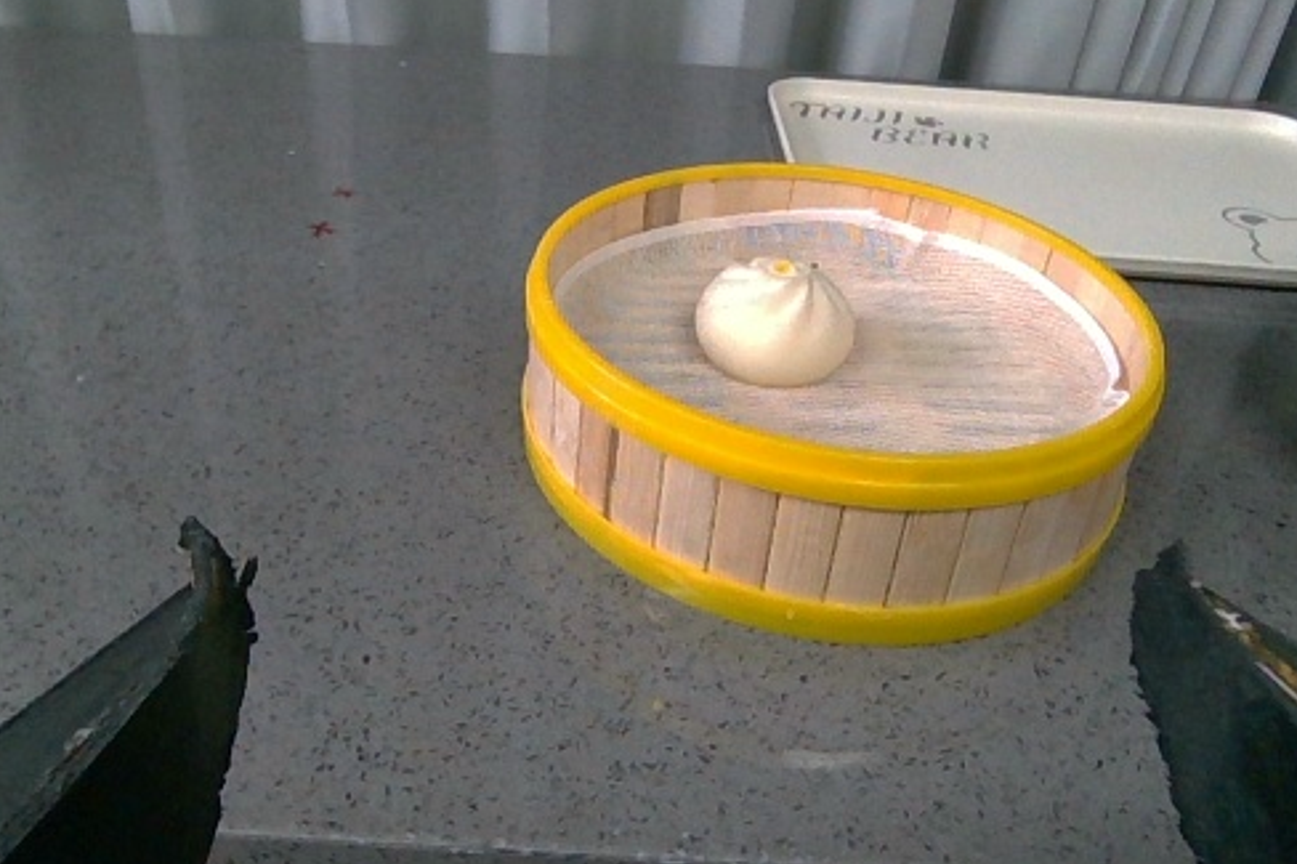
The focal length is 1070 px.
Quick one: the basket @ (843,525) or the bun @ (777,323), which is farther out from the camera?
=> bun
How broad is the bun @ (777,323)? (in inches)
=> 2.2
